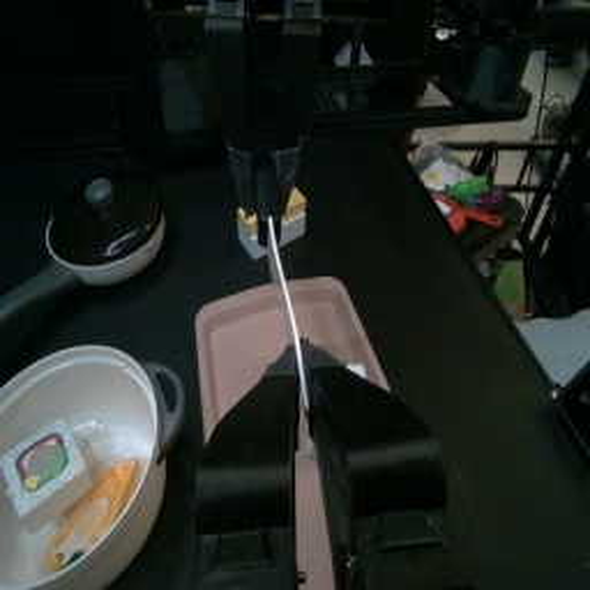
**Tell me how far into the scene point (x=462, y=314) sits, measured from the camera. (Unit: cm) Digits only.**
41.3

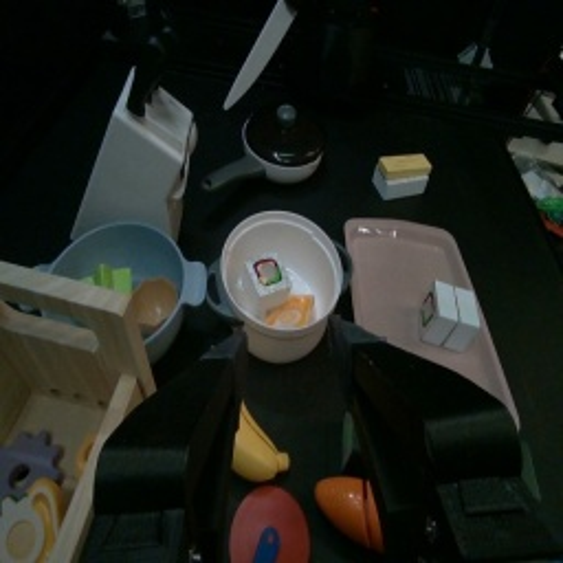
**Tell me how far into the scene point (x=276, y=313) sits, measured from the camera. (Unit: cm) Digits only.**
36.6

